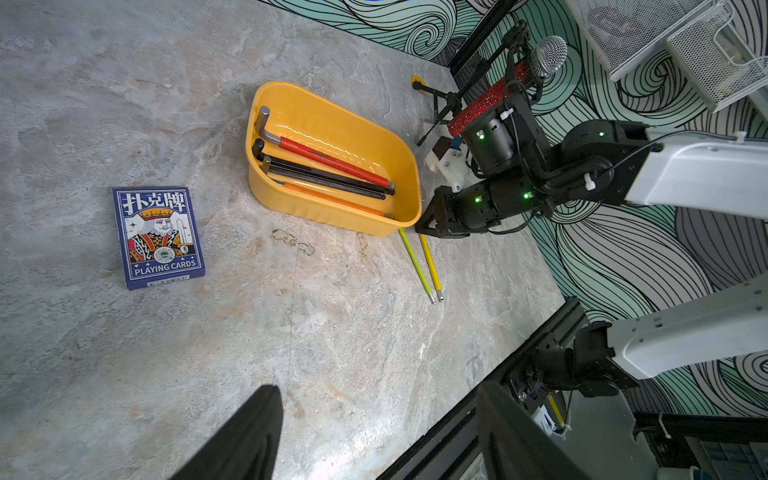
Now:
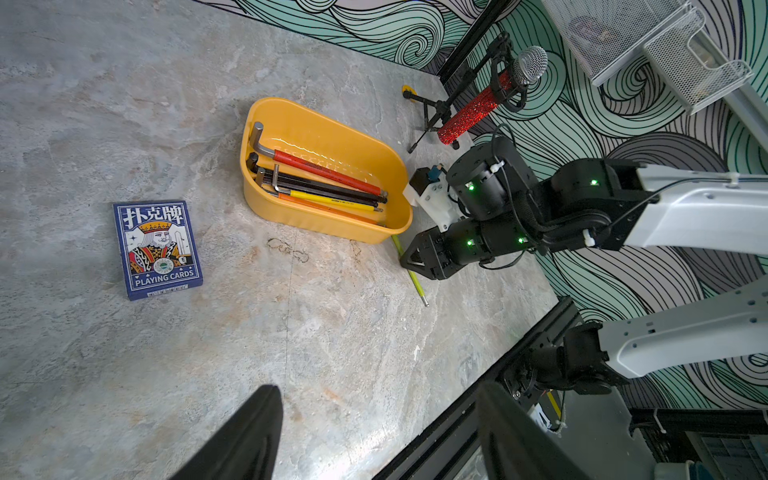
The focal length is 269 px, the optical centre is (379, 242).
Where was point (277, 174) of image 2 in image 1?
[283, 162]
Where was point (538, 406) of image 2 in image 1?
[543, 407]
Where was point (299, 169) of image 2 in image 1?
[306, 157]
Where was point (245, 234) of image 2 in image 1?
[249, 224]
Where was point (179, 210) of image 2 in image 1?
[181, 197]
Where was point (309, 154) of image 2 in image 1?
[316, 143]
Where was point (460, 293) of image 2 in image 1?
[467, 290]
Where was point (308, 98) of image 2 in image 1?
[315, 85]
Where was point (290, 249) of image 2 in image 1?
[295, 240]
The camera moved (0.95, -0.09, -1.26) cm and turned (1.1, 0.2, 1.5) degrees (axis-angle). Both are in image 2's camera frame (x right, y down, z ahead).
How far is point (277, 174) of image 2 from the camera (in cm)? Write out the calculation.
In image 1: (283, 162)
Lens distortion: small
Without the rotation = (283, 162) rotated by (-1.1, -0.2, -1.5) degrees = (280, 170)
Parallax in y = 170 - 174 = -4 px, too small to triangulate
Estimated depth ~ 38.0 cm
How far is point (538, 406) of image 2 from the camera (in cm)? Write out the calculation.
In image 1: (543, 407)
Lens distortion: small, but non-square pixels can throw off triangulation
Estimated depth ~ 47.8 cm
